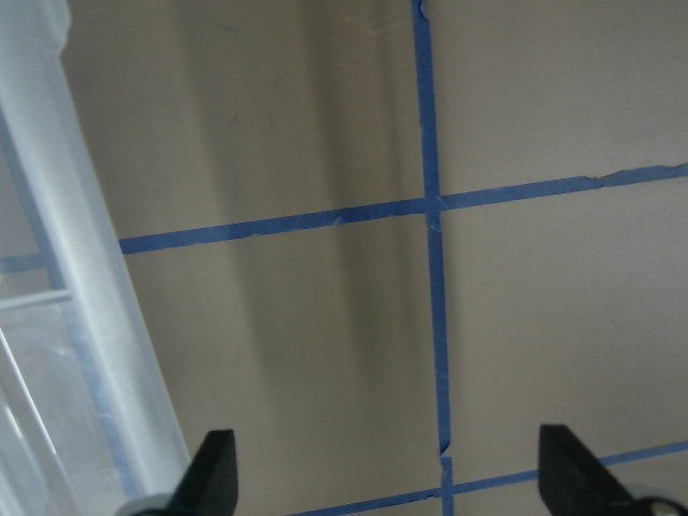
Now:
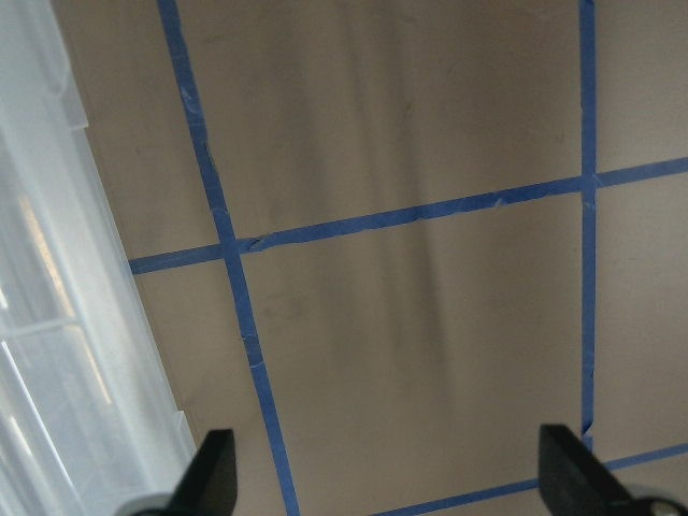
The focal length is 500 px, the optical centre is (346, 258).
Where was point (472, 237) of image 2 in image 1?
[311, 255]
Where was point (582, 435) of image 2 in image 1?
[439, 456]
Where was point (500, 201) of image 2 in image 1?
[339, 220]
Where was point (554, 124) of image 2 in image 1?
[392, 143]
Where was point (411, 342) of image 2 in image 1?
[253, 359]
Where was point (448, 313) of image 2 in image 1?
[291, 331]
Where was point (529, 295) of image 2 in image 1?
[375, 315]
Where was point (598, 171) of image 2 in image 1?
[441, 193]
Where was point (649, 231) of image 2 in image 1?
[499, 255]
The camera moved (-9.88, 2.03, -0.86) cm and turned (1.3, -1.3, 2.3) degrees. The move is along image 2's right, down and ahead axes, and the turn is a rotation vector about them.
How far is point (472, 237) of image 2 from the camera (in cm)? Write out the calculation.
In image 1: (311, 255)
Lens distortion: small
Without the rotation = (311, 255) rotated by (-1.3, 1.3, -2.3) degrees = (323, 268)
Disparity in x = 323 - 472 = -149 px
Pixels from centre = 323 - 346 = -23 px
Depth = (focal length * move right - pixels from centre * move ahead) / disparity = (500 * (-9.88) - (-23) * (-0.86)) / (-149) = (-4940 - 19.78) / (-149) = -4959.78 / (-149) = 33.3 cm
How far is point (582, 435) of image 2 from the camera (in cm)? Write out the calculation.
In image 1: (439, 456)
Lens distortion: small
Without the rotation = (439, 456) rotated by (-1.3, 1.3, -2.3) degrees = (460, 466)
Disparity in x = 460 - 582 = -122 px
Pixels from centre = 460 - 346 = 114 px
Depth = (focal length * move right - pixels from centre * move ahead) / disparity = (500 * (-9.88) - 114 * (-0.86)) / (-122) = (-4940 - (-98.04)) / (-122) = -4841.96 / (-122) = 39.7 cm
